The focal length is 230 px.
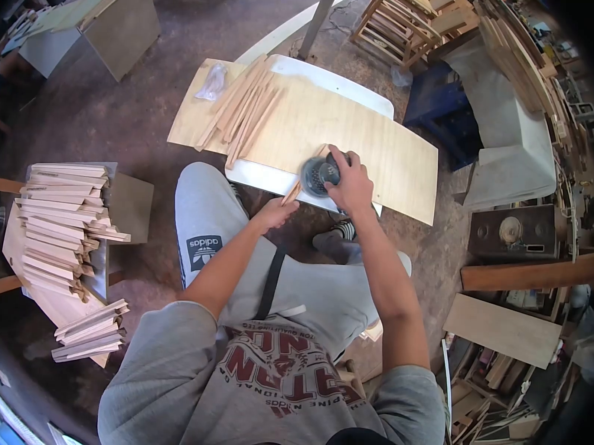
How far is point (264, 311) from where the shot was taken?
434mm

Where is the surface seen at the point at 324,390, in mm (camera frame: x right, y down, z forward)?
(43, 230, 250)

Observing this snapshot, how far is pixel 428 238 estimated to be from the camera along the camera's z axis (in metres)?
1.323

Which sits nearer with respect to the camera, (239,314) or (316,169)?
(239,314)

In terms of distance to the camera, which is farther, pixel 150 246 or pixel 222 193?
pixel 150 246

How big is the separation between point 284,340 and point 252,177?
1.389 ft

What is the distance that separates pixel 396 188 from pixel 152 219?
105.6 cm

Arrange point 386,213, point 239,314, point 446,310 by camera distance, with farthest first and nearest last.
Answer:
point 446,310 > point 386,213 > point 239,314

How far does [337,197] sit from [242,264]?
0.799 feet

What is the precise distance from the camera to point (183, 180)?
49.4 centimetres

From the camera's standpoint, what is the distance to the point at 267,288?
18.46 inches

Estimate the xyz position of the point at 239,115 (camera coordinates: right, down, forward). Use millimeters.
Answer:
(-156, -303, 576)

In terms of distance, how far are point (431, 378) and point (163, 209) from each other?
44.38 inches

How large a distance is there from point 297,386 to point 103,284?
1.927 feet

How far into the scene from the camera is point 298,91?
0.658m

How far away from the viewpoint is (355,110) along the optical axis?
2.322 feet

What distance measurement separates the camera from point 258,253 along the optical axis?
527 mm

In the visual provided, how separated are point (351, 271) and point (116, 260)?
1.031 meters

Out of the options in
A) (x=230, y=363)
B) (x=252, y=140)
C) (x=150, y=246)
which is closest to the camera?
(x=230, y=363)

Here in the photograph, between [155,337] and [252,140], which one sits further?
[252,140]

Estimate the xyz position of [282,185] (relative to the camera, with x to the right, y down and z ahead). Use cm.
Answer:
(-3.9, -10.4, 62.8)

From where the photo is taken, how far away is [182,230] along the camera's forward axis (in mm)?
467

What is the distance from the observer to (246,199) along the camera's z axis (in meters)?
1.039
